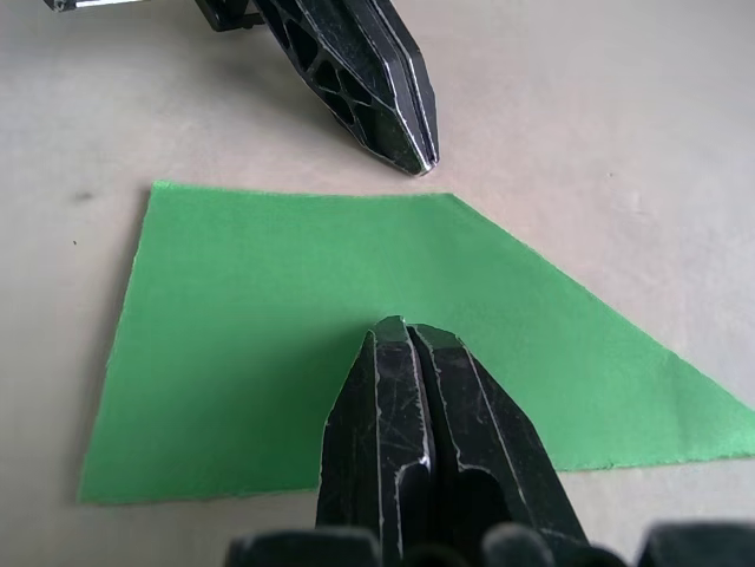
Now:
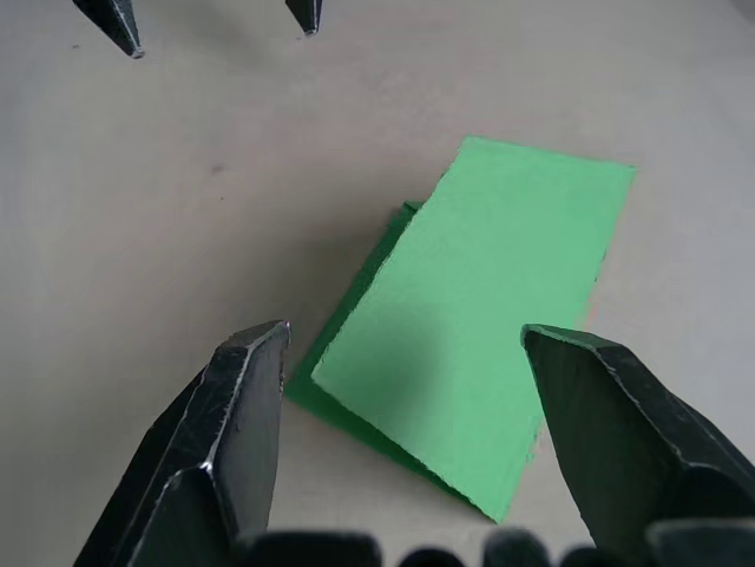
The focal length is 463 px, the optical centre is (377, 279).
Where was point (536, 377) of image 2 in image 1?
on the gripper
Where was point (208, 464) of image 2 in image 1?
on the gripper
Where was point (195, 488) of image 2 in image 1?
on the gripper
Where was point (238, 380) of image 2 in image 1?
on the gripper
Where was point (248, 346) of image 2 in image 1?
on the gripper
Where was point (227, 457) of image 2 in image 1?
on the gripper
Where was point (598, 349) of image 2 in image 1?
on the gripper
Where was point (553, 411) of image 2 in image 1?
on the gripper
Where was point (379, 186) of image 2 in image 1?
hidden
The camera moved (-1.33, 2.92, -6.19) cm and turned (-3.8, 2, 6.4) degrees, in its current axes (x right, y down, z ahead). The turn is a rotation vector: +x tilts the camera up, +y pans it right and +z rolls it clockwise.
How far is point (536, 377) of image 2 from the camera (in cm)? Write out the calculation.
Same point in image 1: it moves with the camera, so can't triangulate
Depth by eye ≈ 10.5 cm
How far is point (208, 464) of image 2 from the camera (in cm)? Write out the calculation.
Same point in image 1: it moves with the camera, so can't triangulate
Depth by eye ≈ 5.8 cm
